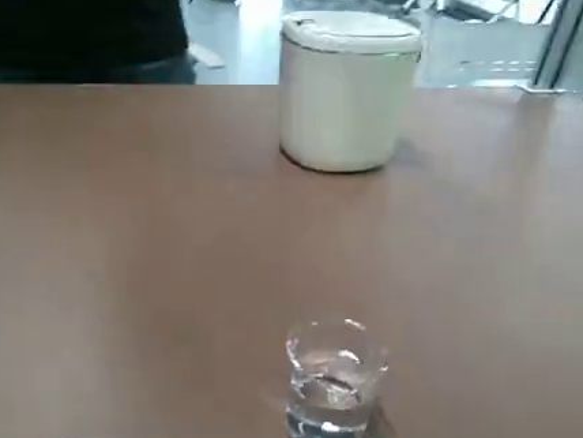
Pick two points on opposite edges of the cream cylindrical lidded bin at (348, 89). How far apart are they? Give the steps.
Real span ≈ 12.9 cm
Edge pixels: (281, 88), (409, 95)
Span in pixels = √((409 - 281)² + (95 - 88)²) = 128 px
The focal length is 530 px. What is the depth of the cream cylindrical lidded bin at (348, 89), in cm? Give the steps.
Depth = focal length × real span / span in pixels = 530 × 12.9 / 128 = 53.4 cm
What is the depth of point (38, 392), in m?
0.300
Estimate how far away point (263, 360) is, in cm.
33.1
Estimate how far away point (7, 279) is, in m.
0.381
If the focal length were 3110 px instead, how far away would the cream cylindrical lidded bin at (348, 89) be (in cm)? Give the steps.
Depth = focal length × real span / span in pixels = 3110 × 12.9 / 128 = 313.4 cm
